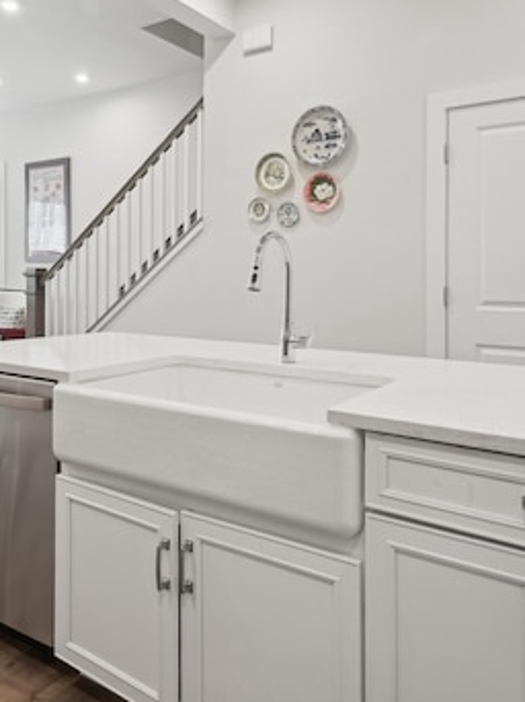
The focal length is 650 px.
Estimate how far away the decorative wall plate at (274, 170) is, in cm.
373.6
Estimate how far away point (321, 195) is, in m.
3.57
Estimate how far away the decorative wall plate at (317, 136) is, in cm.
355.7
